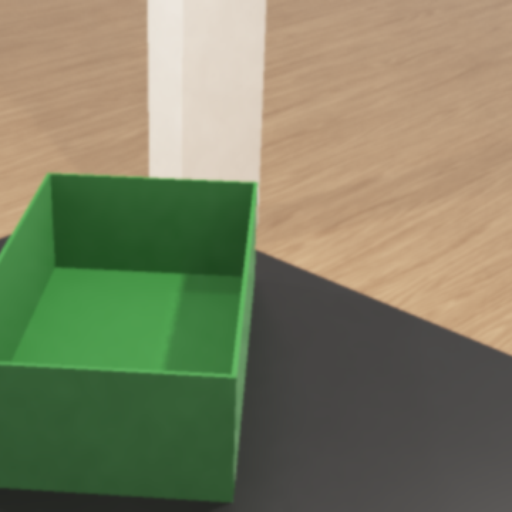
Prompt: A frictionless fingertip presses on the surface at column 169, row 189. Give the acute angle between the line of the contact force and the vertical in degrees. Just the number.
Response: 90

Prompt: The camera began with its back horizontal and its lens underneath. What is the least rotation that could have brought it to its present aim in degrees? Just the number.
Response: 64

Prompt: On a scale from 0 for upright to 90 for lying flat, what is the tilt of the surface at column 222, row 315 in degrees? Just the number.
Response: 90

